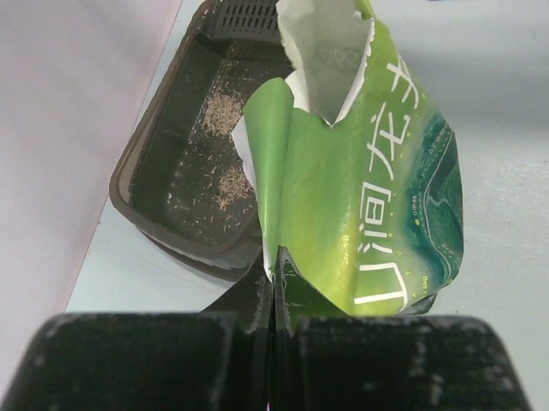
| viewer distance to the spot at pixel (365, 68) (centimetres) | 18.1 |
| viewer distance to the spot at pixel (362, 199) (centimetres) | 19.3 |
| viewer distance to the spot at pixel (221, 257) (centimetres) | 33.6 |
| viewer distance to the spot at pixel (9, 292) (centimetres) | 49.7 |
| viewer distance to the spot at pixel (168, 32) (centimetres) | 59.5 |
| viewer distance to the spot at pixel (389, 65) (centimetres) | 19.1 |
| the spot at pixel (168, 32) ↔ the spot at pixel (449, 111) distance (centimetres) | 49.1 |
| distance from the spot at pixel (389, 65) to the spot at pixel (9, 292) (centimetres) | 59.6 |
